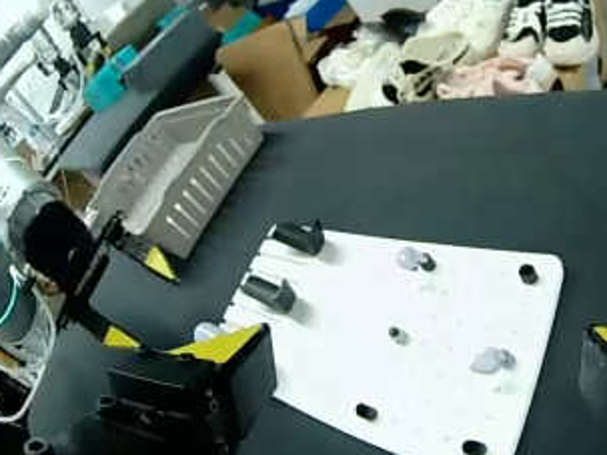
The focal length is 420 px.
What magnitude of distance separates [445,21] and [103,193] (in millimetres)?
824

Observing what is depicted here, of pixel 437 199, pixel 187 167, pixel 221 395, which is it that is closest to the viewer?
pixel 221 395

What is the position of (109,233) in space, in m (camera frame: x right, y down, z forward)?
(-0.198, 0.011, 0.395)

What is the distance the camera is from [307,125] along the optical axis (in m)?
0.57

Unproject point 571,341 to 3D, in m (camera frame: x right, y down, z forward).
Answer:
(0.159, 0.077, 0.216)

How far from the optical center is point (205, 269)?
0.52 m

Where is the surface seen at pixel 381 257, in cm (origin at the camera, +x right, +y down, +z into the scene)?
(6.4, 2.5, 34.5)

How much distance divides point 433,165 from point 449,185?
0.04 metres

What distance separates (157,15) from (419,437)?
389.4 centimetres

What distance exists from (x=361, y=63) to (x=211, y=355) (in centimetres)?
105.1

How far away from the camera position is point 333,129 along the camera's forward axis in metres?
0.53

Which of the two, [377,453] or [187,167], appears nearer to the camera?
[377,453]

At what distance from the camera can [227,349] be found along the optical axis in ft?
0.31

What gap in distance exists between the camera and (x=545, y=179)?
0.960 ft

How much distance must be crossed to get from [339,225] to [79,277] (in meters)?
0.27

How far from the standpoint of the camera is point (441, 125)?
407 millimetres

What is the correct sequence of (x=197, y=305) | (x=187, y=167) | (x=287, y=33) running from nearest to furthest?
(x=197, y=305), (x=187, y=167), (x=287, y=33)

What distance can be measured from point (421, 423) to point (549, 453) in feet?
0.27

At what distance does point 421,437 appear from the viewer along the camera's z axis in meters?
0.24

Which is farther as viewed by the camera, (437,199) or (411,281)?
(437,199)

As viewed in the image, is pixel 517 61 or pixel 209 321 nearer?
pixel 209 321

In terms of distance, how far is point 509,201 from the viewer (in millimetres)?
305

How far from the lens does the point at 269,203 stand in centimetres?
51.2
